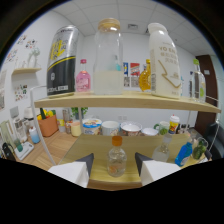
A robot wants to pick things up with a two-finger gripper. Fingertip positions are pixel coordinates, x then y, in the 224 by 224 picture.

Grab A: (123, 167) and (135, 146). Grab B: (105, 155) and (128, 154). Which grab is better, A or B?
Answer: B

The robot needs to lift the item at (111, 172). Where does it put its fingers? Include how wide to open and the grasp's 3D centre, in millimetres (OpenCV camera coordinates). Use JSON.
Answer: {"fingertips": [[102, 153], [130, 152]], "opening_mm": 51, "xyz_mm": [9, 74, 145]}

